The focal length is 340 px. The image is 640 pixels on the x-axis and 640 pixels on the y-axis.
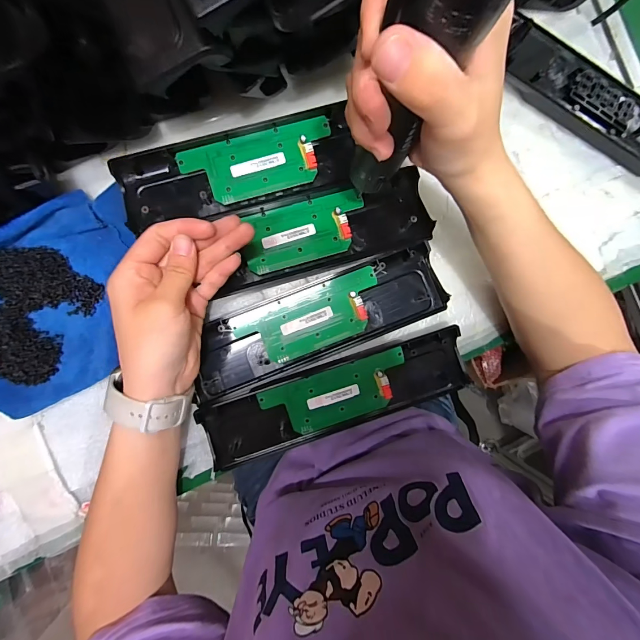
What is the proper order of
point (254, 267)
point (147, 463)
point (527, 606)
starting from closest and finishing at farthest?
point (527, 606) → point (147, 463) → point (254, 267)

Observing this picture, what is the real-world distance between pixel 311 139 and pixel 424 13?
0.194 m

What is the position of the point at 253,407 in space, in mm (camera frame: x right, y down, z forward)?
(-60, 79, 309)

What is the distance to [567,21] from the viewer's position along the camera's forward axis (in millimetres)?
335

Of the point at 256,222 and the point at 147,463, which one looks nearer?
the point at 147,463

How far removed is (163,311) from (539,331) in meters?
0.287

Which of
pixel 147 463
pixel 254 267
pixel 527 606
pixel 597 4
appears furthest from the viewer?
pixel 597 4

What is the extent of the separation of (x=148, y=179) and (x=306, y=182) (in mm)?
140

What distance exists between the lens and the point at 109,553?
261 millimetres

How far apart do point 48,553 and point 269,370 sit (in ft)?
0.854

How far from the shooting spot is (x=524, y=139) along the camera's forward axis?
1.088 ft

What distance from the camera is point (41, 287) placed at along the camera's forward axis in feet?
0.975

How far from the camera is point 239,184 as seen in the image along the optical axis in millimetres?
306

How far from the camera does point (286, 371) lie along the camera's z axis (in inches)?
12.46

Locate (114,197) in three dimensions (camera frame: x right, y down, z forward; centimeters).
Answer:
(-18.1, -10.8, 30.1)

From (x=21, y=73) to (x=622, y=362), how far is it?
45.9cm

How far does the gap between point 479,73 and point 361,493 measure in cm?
29.9

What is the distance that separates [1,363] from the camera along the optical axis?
289 millimetres

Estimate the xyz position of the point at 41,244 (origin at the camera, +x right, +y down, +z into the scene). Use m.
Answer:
(-0.244, -0.066, 0.300)

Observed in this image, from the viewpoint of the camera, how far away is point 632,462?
0.217 m

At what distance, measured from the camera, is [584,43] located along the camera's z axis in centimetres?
33.5

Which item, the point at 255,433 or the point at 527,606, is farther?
the point at 255,433

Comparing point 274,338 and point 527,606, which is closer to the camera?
point 527,606
